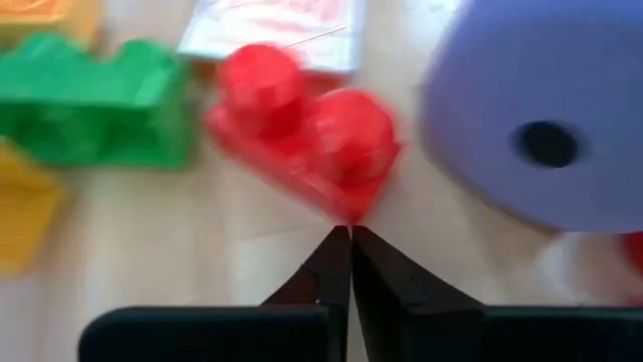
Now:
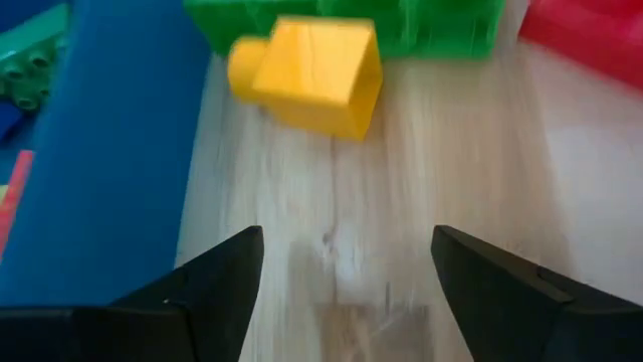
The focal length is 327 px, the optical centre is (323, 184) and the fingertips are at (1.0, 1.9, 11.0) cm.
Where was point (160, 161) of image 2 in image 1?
out of view
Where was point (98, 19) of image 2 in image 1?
out of view
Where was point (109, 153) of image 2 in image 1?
out of view
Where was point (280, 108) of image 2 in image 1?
out of view
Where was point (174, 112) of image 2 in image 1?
out of view
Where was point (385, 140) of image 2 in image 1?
[56, 261]
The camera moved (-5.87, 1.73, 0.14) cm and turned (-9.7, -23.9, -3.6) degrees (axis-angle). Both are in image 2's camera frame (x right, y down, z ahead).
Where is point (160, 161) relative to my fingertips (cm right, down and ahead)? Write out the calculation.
In image 1: out of view, so can't triangulate
Estimated depth: about 13.1 cm
Right of the camera = (x - centre x) * depth / focal length = (160 - 323) * 13.1 / 327 = -6.5 cm
Down from the camera = (y - centre y) * depth / focal length = (161 - 184) * 13.1 / 327 = -0.9 cm
From the fingertips = (right, down, depth) - fingertips = (-6.5, -0.9, 13.1) - (1.0, 1.9, 11.0) = (-7.5, -2.8, 2.1) cm
Between the fingers? no
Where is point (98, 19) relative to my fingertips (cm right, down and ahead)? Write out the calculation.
In image 1: out of view, so can't triangulate
Estimated depth: about 10.3 cm
Right of the camera: about -7.2 cm
Down from the camera: about -5.3 cm
From the fingertips = (right, down, depth) - fingertips = (-7.2, -5.3, 10.3) - (1.0, 1.9, 11.0) = (-8.2, -7.2, -0.7) cm
Between the fingers? no
